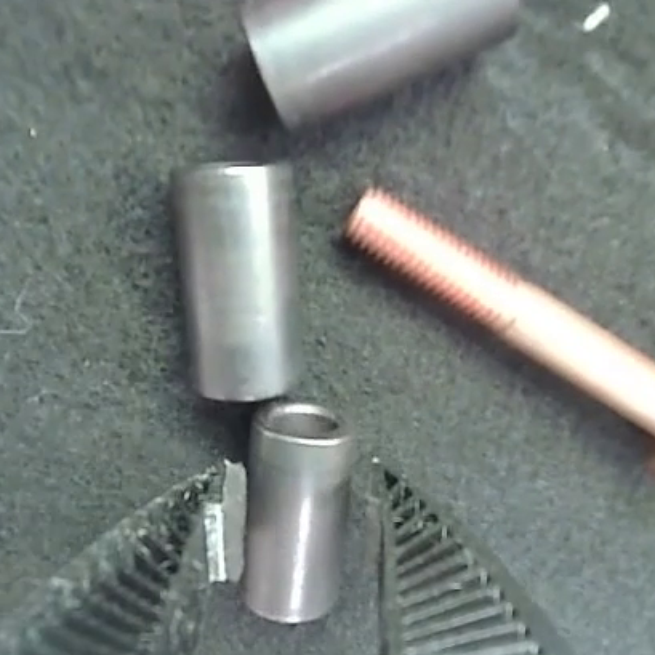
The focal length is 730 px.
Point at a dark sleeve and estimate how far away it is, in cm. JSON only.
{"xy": [295, 530], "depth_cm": 11.8}
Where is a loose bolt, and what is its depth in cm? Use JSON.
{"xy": [548, 337], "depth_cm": 11.9}
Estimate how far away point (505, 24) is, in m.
0.100
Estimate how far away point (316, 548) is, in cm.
11.9
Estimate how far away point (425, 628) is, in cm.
9.3
